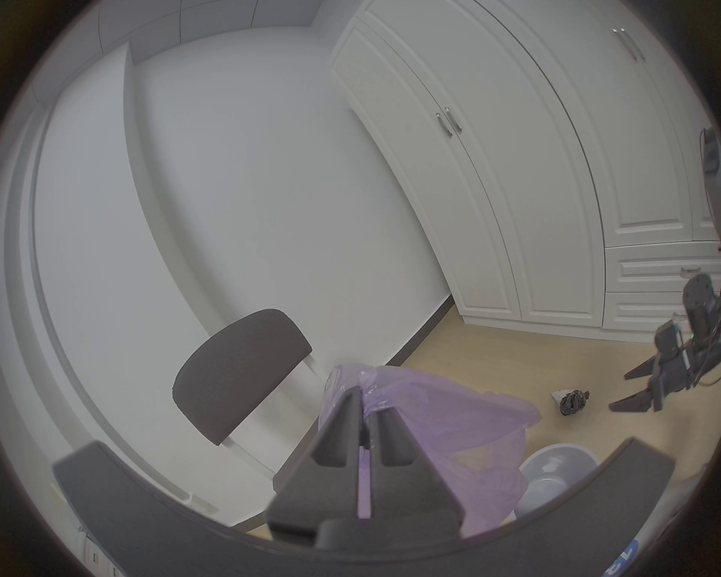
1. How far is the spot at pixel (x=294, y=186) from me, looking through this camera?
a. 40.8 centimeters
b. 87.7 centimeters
b. 87.7 centimeters
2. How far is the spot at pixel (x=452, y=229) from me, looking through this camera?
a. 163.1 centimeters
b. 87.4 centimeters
b. 87.4 centimeters
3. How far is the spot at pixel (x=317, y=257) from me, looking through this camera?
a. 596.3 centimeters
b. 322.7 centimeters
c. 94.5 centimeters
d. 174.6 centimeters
c. 94.5 centimeters
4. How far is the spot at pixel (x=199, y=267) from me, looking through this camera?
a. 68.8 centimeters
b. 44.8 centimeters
a. 68.8 centimeters
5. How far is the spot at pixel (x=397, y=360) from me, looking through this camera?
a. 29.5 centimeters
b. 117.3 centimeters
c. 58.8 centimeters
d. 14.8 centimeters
b. 117.3 centimeters
